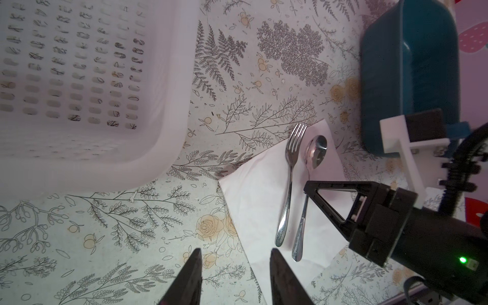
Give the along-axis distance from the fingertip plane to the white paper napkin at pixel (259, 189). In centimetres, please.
Approximately 13cm.
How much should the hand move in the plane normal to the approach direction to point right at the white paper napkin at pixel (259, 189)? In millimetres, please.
The alignment correction needed for the white paper napkin at pixel (259, 189) in the end effector's frame is 33mm to the right and 50mm down.
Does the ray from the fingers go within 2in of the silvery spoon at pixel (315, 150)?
no
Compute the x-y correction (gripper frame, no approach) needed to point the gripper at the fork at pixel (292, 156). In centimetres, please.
The in-plane displacement from the gripper axis to the fork at pixel (292, 156) amounts to 8cm to the right and 2cm down.
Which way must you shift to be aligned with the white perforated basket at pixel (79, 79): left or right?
Easy: left.
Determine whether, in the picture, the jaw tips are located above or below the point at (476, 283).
The jaw tips appear above the point at (476, 283) in the picture.
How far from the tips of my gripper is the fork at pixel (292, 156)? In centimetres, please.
19cm from the fingertips.
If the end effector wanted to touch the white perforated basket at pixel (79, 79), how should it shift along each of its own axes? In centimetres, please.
The gripper should go 15cm to the left, 8cm up and 12cm forward.
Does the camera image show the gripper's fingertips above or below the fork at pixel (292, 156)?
In the camera image, the gripper's fingertips are below the fork at pixel (292, 156).
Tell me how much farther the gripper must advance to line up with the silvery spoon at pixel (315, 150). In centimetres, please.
I'd say 17cm.
